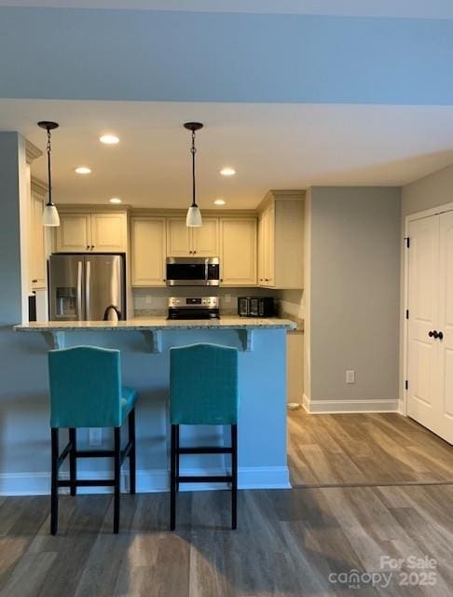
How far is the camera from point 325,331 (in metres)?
4.30

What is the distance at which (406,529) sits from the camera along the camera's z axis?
7.62 feet

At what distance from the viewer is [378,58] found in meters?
2.27

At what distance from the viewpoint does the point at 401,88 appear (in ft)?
7.50

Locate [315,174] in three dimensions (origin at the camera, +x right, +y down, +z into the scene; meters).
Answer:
(0.82, -1.13, 3.79)

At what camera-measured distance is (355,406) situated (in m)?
4.37

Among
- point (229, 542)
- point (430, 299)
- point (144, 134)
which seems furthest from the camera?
point (430, 299)

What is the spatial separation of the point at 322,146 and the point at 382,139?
0.41m

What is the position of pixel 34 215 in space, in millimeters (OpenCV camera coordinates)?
(-1784, -773, 3822)

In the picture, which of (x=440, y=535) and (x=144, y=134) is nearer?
(x=440, y=535)

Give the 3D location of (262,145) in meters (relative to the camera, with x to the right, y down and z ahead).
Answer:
(0.26, -1.09, 2.96)

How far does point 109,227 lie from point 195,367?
11.1 feet

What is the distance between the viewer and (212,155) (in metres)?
3.14

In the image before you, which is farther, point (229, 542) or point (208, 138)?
point (208, 138)

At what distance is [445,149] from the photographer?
3055 mm

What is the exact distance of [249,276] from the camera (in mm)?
5559

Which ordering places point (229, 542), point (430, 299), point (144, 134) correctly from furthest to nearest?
point (430, 299) → point (144, 134) → point (229, 542)

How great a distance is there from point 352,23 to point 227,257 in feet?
11.5

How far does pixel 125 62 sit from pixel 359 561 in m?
2.83

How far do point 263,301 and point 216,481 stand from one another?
3.07m

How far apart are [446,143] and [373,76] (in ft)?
3.25

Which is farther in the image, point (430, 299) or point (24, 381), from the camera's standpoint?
point (430, 299)

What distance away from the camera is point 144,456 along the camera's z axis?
275cm
